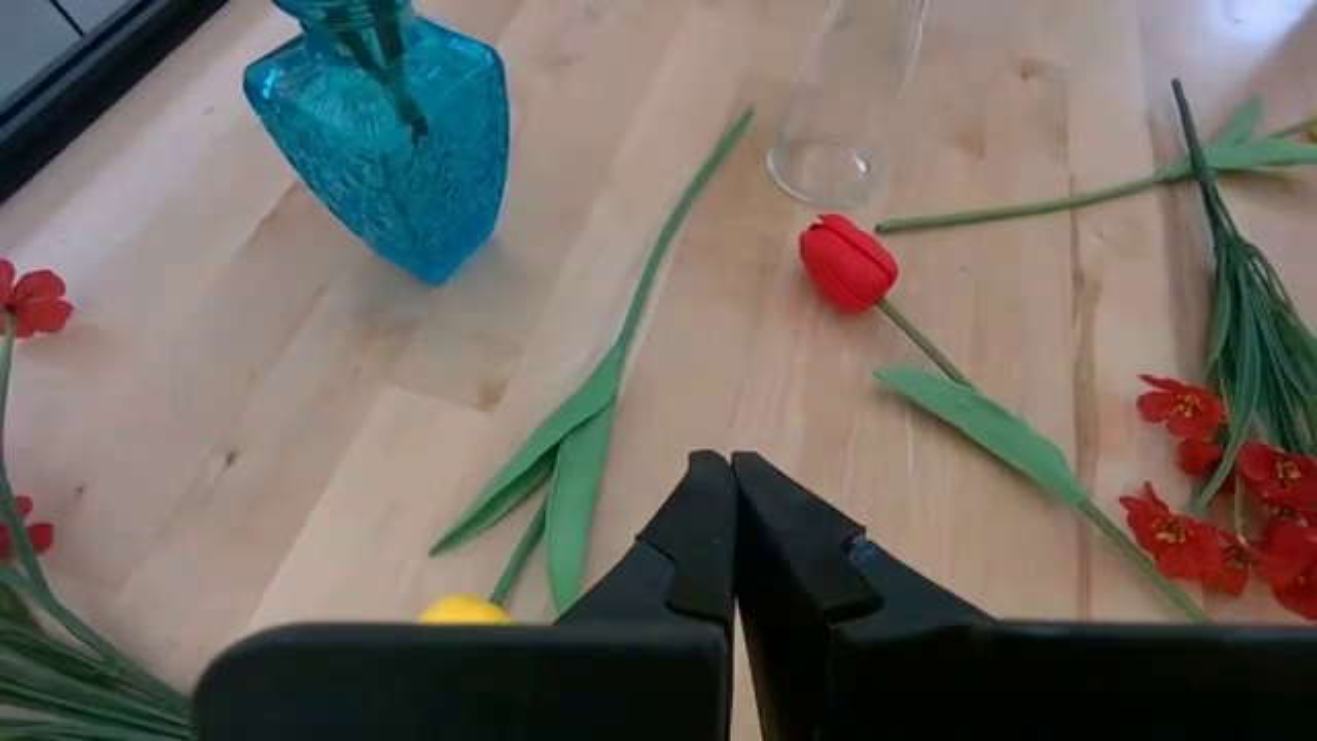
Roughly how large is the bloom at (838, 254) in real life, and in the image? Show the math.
Actual span ~ 4.4 cm
Edge pixels: (810, 226), (881, 298)
Apparent span = sqrt((881 - 810)**2 + (298 - 226)**2) = 101 px
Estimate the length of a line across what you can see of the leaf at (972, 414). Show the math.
Actual span ~ 8.6 cm
Edge pixels: (900, 366), (1083, 488)
Apparent span = sqrt((1083 - 900)**2 + (488 - 366)**2) = 220 px
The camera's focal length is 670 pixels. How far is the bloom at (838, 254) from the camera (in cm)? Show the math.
Depth = focal length * actual span / apparent span = 670 * 4.4 / 101 = 29.2 cm
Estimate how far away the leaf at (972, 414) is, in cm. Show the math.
Depth = focal length * actual span / apparent span = 670 * 8.6 / 220 = 26.2 cm
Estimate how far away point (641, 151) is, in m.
0.348
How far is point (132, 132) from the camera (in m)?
0.333
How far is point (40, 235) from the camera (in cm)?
30.0
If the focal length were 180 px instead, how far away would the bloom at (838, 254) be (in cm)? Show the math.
Depth = focal length * actual span / apparent span = 180 * 4.4 / 101 = 7.8 cm
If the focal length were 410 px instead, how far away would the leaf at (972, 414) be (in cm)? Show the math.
Depth = focal length * actual span / apparent span = 410 * 8.6 / 220 = 16.0 cm
